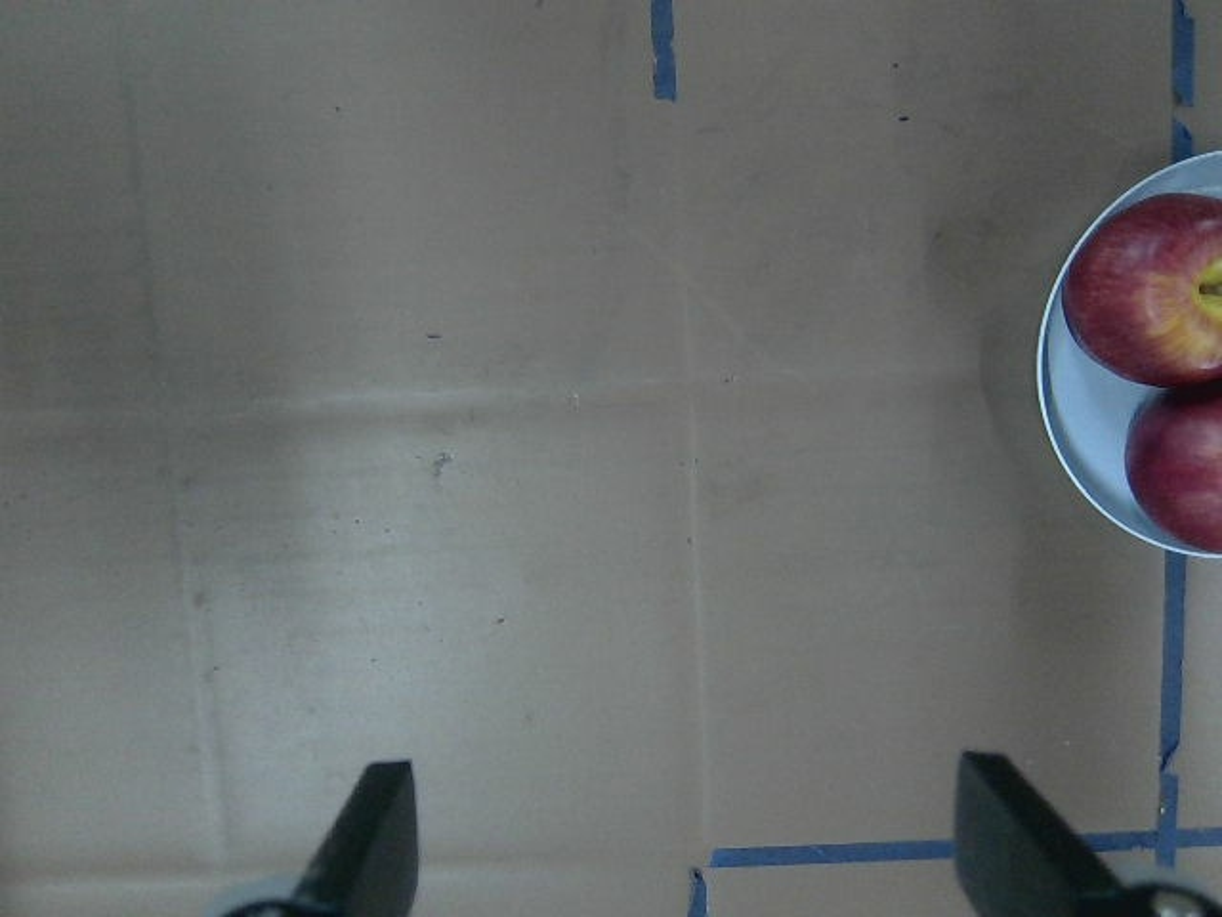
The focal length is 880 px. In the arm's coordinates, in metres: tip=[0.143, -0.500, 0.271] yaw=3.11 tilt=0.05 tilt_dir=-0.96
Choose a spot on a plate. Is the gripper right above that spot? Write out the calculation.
Plate: pixel (1068, 402)
Where the gripper would land: (659, 549)
Gap right in the picture: about 0.189 m
Gap up in the picture: about 0.067 m
Picture right, in the arm's axes = (cos(yaw), sin(yaw)) = (cos(3.11), sin(3.11)) = (-1.000, 0.032)
Picture up, in the arm's axes = (-sin(yaw), cos(yaw)) = (-0.032, -1.000)
Move = gap right * picture right + gap up * picture up = 0.189 * (-1.000, 0.032) + 0.067 * (-0.032, -1.000) = (-0.191, -0.061) m
Goal = tip + move = (0.143, -0.500) + (-0.191, -0.061) = (-0.048, -0.561) m
Distance to move = sqrt((-0.191)^2 + (-0.061)^2) = 0.201 m
Lined up (within 0.02 m)? 0.201 >= 0.02, so no
